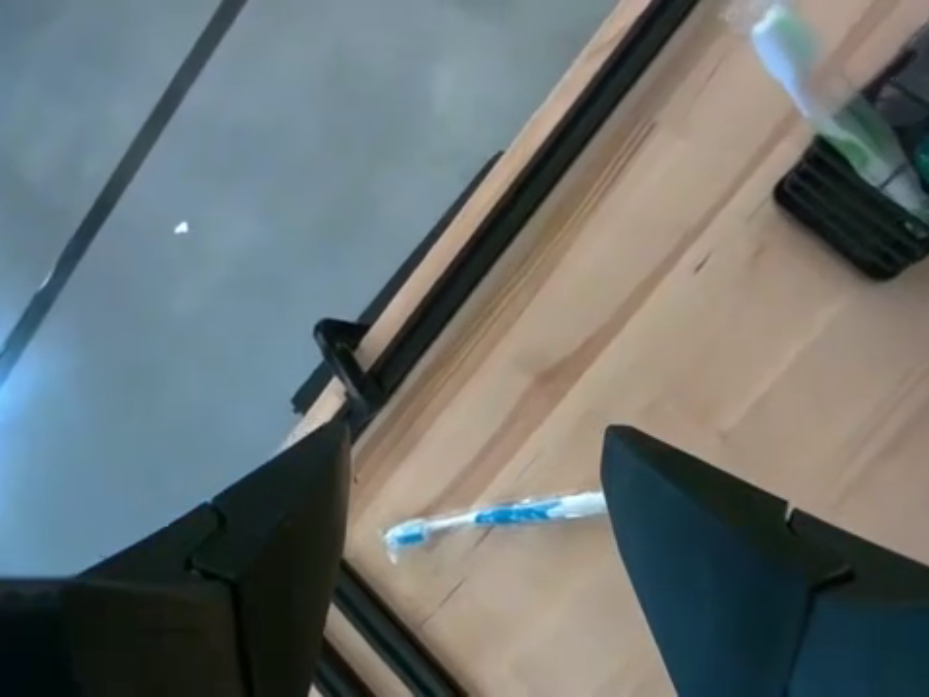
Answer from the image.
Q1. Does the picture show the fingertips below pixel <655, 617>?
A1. No.

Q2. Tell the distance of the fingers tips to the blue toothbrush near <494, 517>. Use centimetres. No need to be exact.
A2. Something like 32 centimetres.

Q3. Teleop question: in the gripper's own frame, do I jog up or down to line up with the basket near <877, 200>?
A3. You'd move up.

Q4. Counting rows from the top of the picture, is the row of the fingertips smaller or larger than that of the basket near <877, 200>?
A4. The row number is larger for the fingertips.

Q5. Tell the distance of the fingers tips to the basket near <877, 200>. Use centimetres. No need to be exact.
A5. Something like 32 centimetres.

